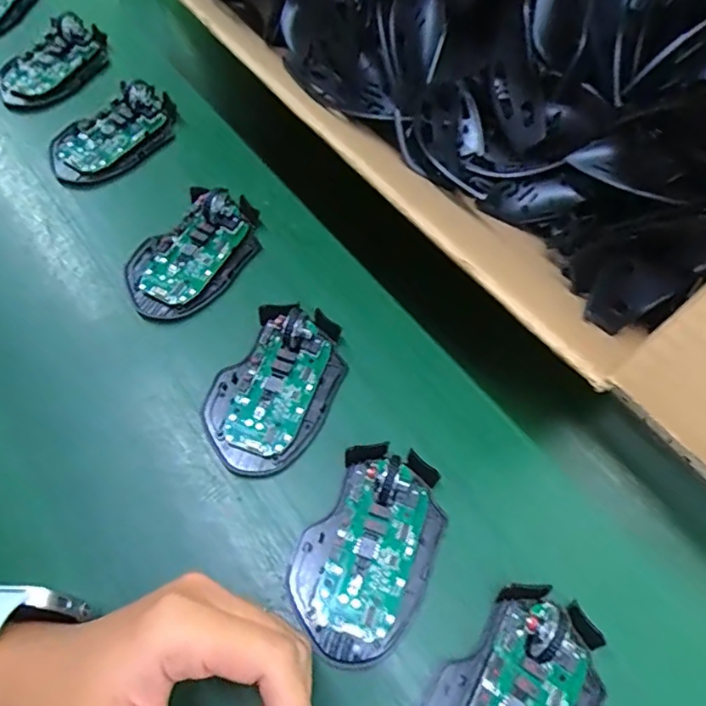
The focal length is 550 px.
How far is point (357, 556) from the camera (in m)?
0.292
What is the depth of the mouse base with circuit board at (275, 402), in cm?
35.1
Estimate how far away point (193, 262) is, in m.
0.387
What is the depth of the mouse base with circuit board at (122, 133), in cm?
45.5
